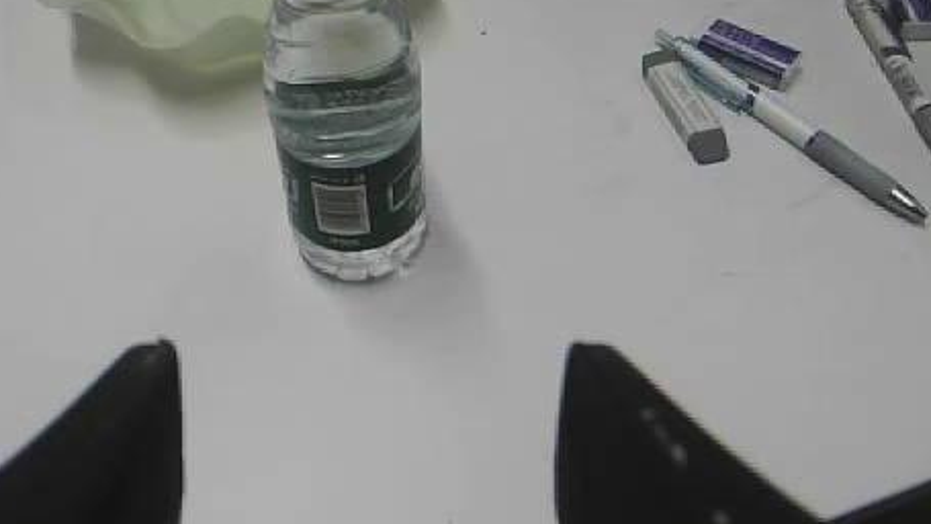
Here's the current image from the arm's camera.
> from the fingertips, is the eraser at (x=668, y=80) under 970 mm away
yes
> how far forward must the claw go to be level with the bottle at (x=340, y=68)
Answer in mm.
223 mm
> Is the gripper pointing at the bottle at (x=340, y=68) tightly enough, meaning within 10 mm?
no
